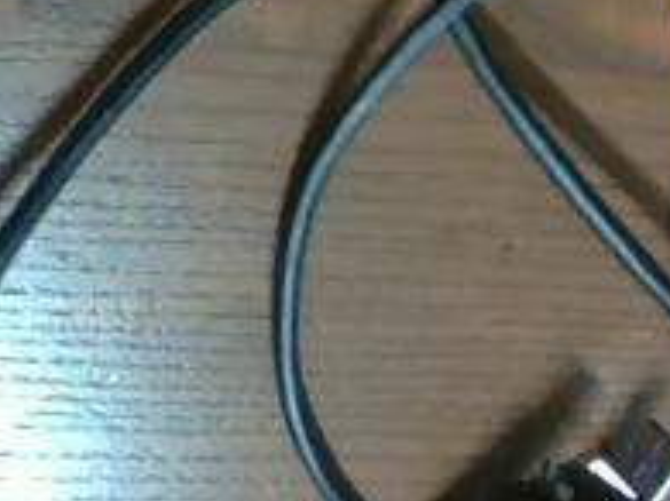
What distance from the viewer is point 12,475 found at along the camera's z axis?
201 millimetres

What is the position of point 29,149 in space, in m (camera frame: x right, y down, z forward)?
(-0.049, -0.016, 0.174)

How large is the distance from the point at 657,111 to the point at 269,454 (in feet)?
0.32

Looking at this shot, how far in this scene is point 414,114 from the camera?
0.20 meters

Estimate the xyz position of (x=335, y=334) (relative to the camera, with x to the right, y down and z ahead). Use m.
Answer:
(-0.001, 0.015, 0.211)

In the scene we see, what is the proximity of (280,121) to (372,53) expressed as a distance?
0.02m

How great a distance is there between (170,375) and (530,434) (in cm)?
7.8

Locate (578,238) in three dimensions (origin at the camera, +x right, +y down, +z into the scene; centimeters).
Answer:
(4.5, -0.3, 21.9)

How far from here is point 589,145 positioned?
210 millimetres

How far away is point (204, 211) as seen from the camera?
7.47 inches

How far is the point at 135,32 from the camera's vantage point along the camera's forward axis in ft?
0.56

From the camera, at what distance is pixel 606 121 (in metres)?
0.21

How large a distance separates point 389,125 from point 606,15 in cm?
4.2

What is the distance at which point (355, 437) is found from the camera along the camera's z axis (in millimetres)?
223

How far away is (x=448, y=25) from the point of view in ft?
0.62

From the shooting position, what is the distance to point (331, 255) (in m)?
0.20

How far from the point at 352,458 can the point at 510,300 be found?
0.04 metres

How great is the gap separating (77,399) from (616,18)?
0.12 metres
